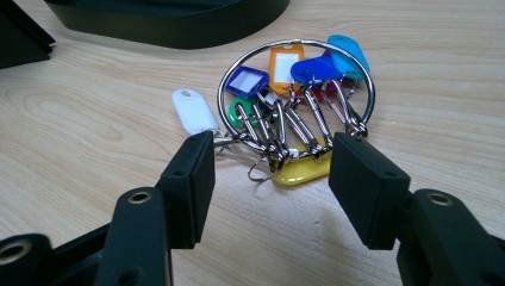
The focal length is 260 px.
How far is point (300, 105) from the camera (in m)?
0.160
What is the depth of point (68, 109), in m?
0.201
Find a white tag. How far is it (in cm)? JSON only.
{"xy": [197, 117], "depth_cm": 15.9}
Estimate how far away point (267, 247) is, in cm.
11.6
